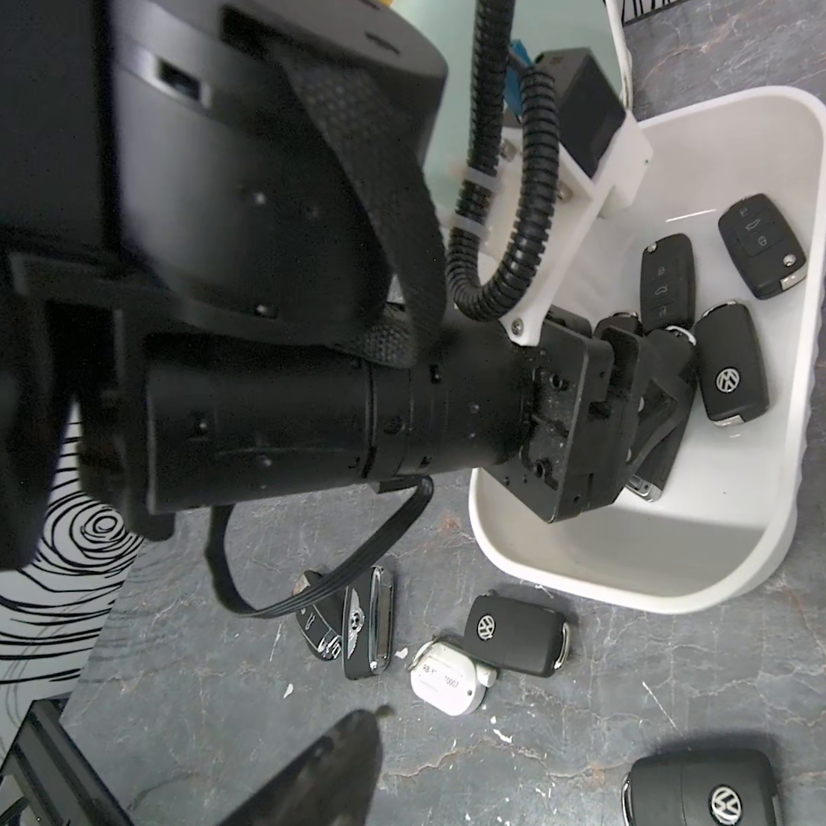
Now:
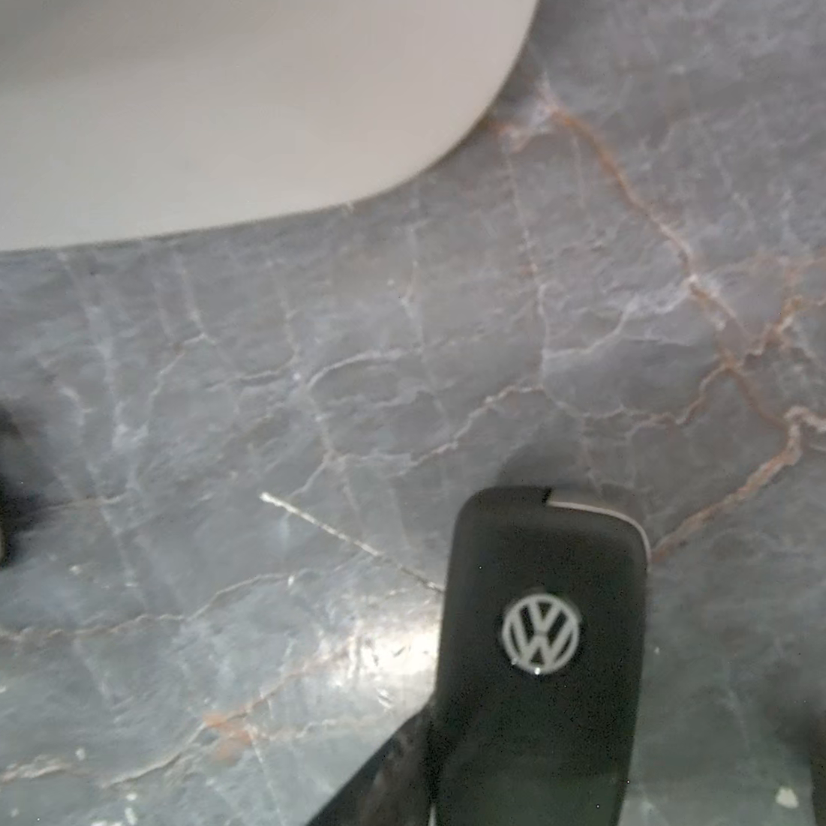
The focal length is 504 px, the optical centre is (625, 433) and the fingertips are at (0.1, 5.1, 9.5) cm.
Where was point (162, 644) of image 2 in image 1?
[589, 725]
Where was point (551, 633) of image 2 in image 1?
[729, 808]
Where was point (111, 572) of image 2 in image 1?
[584, 688]
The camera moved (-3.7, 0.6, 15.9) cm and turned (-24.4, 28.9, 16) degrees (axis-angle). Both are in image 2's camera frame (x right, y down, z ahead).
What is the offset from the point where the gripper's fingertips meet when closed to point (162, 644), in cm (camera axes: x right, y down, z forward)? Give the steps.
Match in image 1: (589, 725)
Lens distortion: small, but non-square pixels can throw off triangulation
Estimated depth ~ 9.8 cm
Right of the camera ~ -9.0 cm
Down from the camera ~ 3.8 cm
Offset = (right, down, depth) - fingertips = (-9.0, 3.8, 9.8) - (0.1, 5.1, 9.5) = (-9.1, -1.3, 0.3) cm
Would the fingertips close on that exact spot? no
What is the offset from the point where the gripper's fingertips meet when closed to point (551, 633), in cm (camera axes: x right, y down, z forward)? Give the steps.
Match in image 1: (729, 808)
Lens distortion: small, but non-square pixels can throw off triangulation
Estimated depth ~ 7.7 cm
Right of the camera ~ -1.1 cm
Down from the camera ~ 2.9 cm
Offset = (right, down, depth) - fingertips = (-1.1, 2.9, 7.7) - (0.1, 5.1, 9.5) = (-1.2, -2.2, -1.8) cm
Would the fingertips close on that exact spot? no
